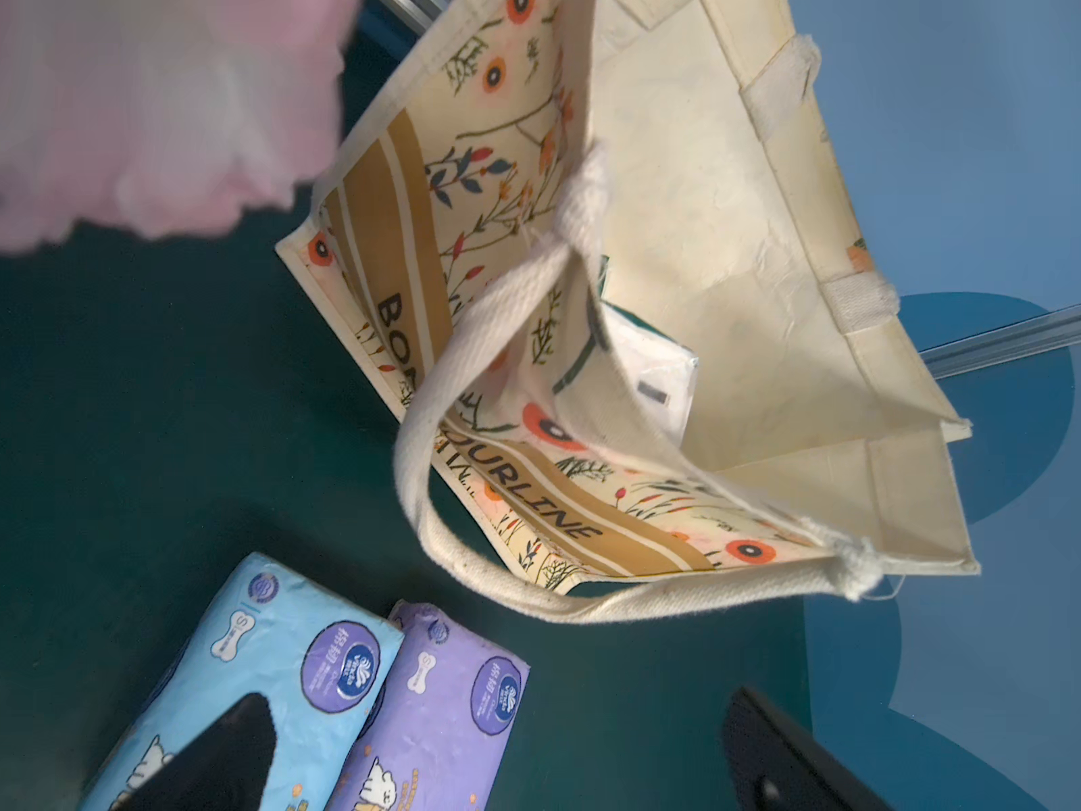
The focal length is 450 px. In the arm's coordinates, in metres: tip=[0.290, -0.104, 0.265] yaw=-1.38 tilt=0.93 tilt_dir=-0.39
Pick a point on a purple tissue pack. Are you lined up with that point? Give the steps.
Purple tissue pack: pixel (425, 755)
Spot straight below the gripper: (291, 605)
Gap right in the picture: about 0.083 m
Gap up in the picture: about -0.083 m
Picture right, in the arm's axes = (cos(yaw), sin(yaw)) = (cos(-1.38), sin(-1.38)) = (0.190, -0.982)
Picture up, in the arm's axes = (-sin(yaw), cos(yaw)) = (0.982, 0.190)
Move = gap right * picture right + gap up * picture up = 0.083 * (0.190, -0.982) + (-0.083) * (0.982, 0.190) = (-0.066, -0.097) m
Goal = tip + move = (0.290, -0.104) + (-0.066, -0.097) = (0.224, -0.201) m
Distance to move = sqrt((-0.066)^2 + (-0.097)^2) = 0.117 m
Lined up (within 0.02 m)? 0.117 >= 0.02, so no
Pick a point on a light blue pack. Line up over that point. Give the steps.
Light blue pack: pixel (281, 640)
Spot straight below the gripper: (291, 605)
Gap right in the picture: about -0.003 m
Gap up in the picture: about -0.016 m
Picture right, in the arm's axes = (cos(yaw), sin(yaw)) = (cos(-1.38), sin(-1.38)) = (0.190, -0.982)
Picture up, in the arm's axes = (-sin(yaw), cos(yaw)) = (0.982, 0.190)
Move = gap right * picture right + gap up * picture up = -0.003 * (0.190, -0.982) + (-0.016) * (0.982, 0.190) = (-0.016, 0.000) m
Goal = tip + move = (0.290, -0.104) + (-0.016, 0.000) = (0.274, -0.104) m
Distance to move = sqrt((-0.016)^2 + 0.000^2) = 0.016 m
Lined up before the move (within 0.02 m)? 0.016 < 0.02, so yes
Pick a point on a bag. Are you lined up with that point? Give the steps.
Bag: pixel (448, 257)
Spot straight below the gripper: (291, 605)
Gap right in the picture: about 0.031 m
Gap up in the picture: about 0.155 m
Picture right, in the arm's axes = (cos(yaw), sin(yaw)) = (cos(-1.38), sin(-1.38)) = (0.190, -0.982)
Picture up, in the arm's axes = (-sin(yaw), cos(yaw)) = (0.982, 0.190)
Move = gap right * picture right + gap up * picture up = 0.031 * (0.190, -0.982) + 0.155 * (0.982, 0.190) = (0.158, -0.001) m
Goal = tip + move = (0.290, -0.104) + (0.158, -0.001) = (0.448, -0.105) m
Distance to move = sqrt(0.158^2 + (-0.001)^2) = 0.158 m
Lined up (within 0.02 m)? 0.158 >= 0.02, so no
